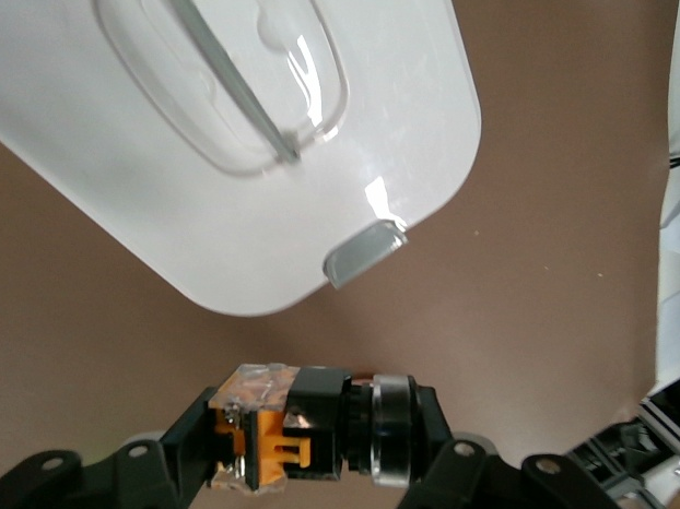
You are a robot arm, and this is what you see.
(1) So how far is the surface at (141, 8) from the surface at (559, 389)?
1) 0.93 m
2) 0.64 m
Solution: 1)
(2) Depth ordering question: the surface at (30, 27) in front of the surface at (559, 389) relative to the camera?
1) Yes
2) No
Solution: 1)
(3) From the camera, how far is the surface at (487, 62)?
1) 0.42 m
2) 0.23 m
Solution: 1)
(4) Give me the depth of the surface at (282, 410).
1) 0.13 m
2) 0.06 m
3) 0.09 m
Solution: 1)
(5) Need to know the nearer one: the surface at (289, 274) or the surface at (141, 8).
1) the surface at (289, 274)
2) the surface at (141, 8)
Solution: 2)
(6) Where along the depth axis is the surface at (670, 192), counting from the camera?
1) 0.30 m
2) 0.62 m
3) 0.44 m
4) 0.89 m
Solution: 2)
(7) Can you measure the surface at (670, 192) to the surface at (282, 410)?
1) 1.50 m
2) 0.72 m
Solution: 2)
